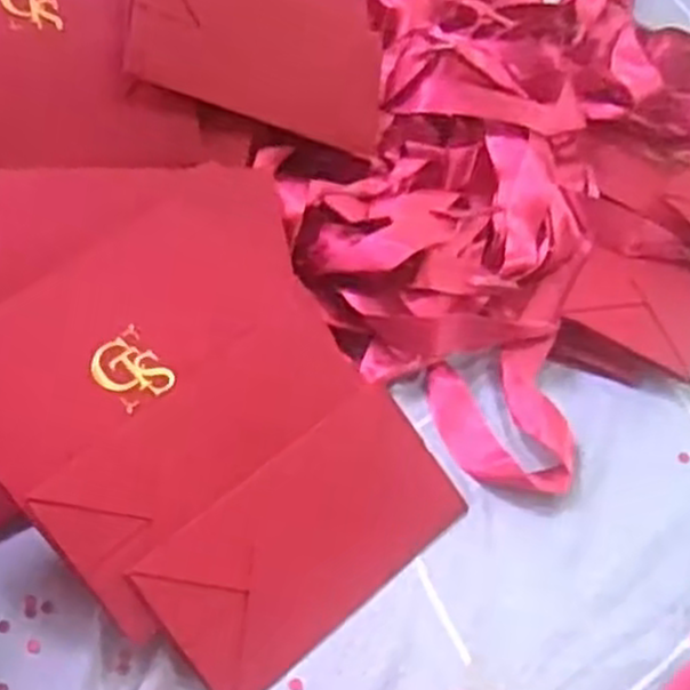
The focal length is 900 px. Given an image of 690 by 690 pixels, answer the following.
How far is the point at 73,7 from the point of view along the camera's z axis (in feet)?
1.532

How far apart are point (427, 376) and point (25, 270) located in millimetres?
192

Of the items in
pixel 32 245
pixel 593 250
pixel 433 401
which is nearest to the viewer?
pixel 32 245

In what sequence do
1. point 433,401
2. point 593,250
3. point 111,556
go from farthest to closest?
point 593,250
point 433,401
point 111,556

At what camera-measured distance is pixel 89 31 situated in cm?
46.3

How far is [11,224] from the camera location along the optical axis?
1.316 feet

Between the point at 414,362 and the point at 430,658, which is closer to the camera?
the point at 430,658

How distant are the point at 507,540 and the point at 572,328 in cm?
11.9

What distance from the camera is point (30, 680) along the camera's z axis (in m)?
0.328

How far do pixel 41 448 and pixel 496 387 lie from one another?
0.710ft

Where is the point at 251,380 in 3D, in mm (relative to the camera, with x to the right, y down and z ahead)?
(-39, 16, 376)

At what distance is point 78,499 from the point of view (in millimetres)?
329

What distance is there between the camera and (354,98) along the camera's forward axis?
51.4cm

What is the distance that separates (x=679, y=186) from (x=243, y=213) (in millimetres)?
245

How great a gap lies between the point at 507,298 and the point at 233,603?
0.218 metres

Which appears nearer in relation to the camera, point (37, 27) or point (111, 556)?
point (111, 556)

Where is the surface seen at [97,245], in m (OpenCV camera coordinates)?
(-0.109, -0.043, 0.399)

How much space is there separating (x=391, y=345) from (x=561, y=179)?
0.477ft

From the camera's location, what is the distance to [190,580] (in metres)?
0.332

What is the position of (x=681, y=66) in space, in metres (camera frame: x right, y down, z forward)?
(0.204, -0.166, 0.601)

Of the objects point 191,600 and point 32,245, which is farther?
point 32,245

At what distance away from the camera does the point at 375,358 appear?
0.445m

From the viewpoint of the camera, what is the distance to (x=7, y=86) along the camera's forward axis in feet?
1.440
